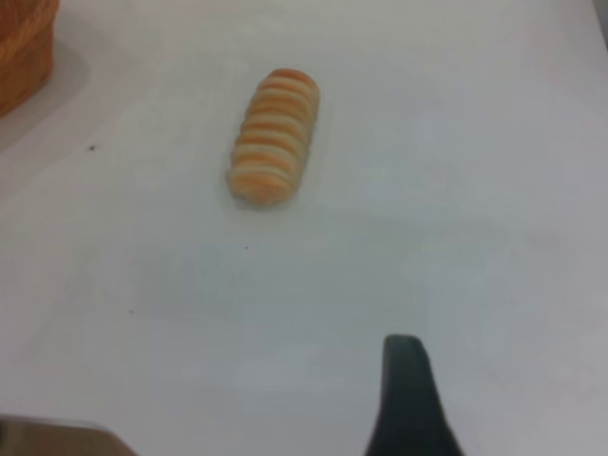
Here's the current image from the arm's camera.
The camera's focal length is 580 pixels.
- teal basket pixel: Can't see any teal basket
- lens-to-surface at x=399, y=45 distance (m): 0.612
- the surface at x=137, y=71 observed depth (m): 0.582
